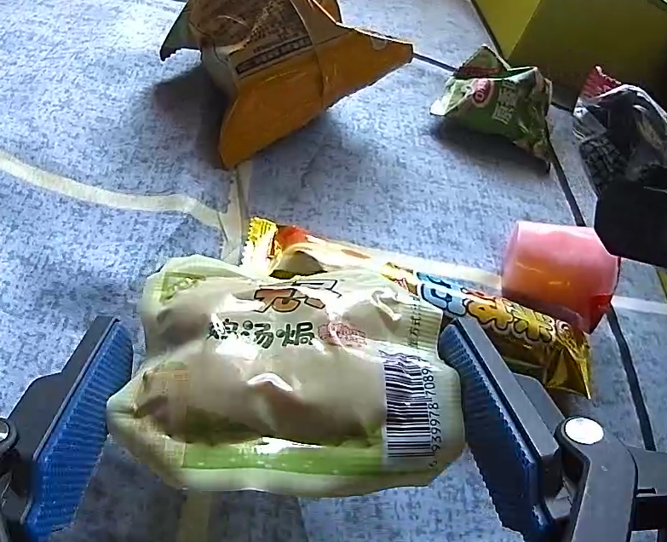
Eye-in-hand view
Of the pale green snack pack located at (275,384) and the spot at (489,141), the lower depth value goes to the pale green snack pack located at (275,384).
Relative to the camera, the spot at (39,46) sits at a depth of 197 millimetres.
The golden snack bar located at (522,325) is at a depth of 163 millimetres.
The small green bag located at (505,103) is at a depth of 249 millimetres.
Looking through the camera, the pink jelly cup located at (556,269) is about 183 millimetres away.
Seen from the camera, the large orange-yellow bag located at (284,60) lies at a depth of 185 millimetres.
